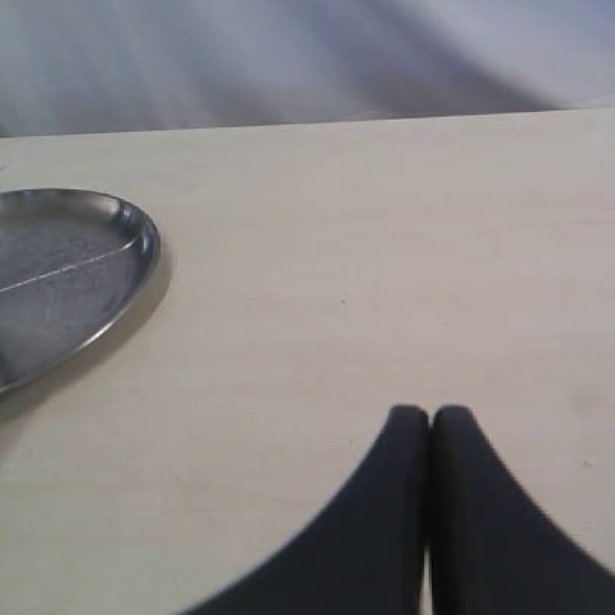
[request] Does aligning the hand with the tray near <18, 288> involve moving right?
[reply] No
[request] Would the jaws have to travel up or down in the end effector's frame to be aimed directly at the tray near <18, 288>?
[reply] Down
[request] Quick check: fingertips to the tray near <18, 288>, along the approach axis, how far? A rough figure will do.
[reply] 323 millimetres
